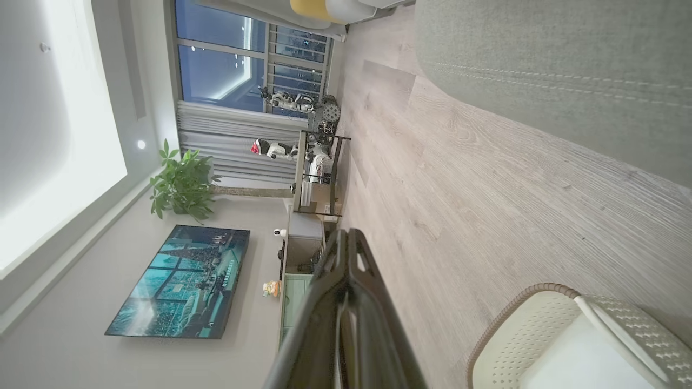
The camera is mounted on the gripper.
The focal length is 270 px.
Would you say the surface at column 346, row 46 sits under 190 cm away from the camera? nope
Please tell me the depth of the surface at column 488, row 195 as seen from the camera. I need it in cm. 68.2 cm
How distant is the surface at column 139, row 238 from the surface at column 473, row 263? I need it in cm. 301.9 cm
